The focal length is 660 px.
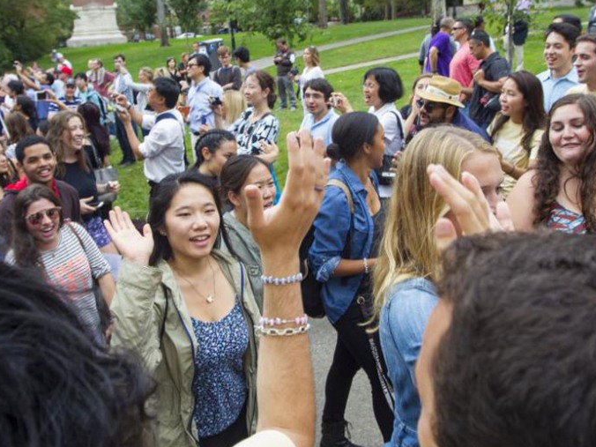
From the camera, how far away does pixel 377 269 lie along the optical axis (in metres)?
2.55

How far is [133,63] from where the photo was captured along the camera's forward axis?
108 ft

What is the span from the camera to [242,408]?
9.33 ft

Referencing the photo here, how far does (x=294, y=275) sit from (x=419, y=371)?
1.39 ft

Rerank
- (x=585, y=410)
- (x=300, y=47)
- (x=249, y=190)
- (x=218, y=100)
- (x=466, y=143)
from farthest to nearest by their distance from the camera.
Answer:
1. (x=300, y=47)
2. (x=218, y=100)
3. (x=466, y=143)
4. (x=249, y=190)
5. (x=585, y=410)

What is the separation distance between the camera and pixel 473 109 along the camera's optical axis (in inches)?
281

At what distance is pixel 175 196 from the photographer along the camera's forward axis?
3.01 metres

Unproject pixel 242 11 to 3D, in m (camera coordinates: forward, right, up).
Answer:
(17.53, -1.50, 5.69)

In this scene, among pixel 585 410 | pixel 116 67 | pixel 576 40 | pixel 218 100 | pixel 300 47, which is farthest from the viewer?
pixel 300 47

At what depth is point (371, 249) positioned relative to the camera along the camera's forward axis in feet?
11.7

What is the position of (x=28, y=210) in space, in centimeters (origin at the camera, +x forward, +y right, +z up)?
(375, -156, 8)

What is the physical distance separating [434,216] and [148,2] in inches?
1700

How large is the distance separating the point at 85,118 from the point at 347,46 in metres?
20.1

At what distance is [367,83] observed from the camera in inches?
255

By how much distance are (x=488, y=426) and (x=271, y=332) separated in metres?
0.74

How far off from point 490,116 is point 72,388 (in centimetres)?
635

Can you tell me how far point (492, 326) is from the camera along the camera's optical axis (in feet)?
3.18

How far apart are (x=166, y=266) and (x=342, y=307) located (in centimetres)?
112

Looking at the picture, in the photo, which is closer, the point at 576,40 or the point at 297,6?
the point at 576,40

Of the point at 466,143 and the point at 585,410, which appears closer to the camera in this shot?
the point at 585,410

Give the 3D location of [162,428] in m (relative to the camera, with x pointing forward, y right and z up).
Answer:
(2.60, -0.54, -0.82)

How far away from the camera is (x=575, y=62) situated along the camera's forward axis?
5242mm

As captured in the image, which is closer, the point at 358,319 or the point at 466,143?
the point at 466,143
